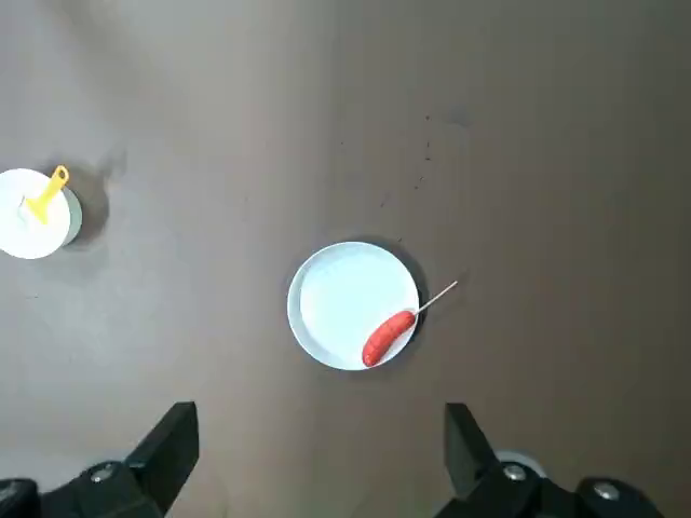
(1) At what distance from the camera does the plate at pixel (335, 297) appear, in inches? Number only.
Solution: 23.5
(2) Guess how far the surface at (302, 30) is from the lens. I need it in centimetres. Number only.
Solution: 55.7
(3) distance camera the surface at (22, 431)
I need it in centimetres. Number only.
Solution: 63.5
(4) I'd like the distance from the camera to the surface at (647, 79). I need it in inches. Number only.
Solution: 21.9
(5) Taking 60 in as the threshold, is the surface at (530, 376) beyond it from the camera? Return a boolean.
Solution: False
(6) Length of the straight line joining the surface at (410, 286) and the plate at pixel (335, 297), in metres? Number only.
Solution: 0.108
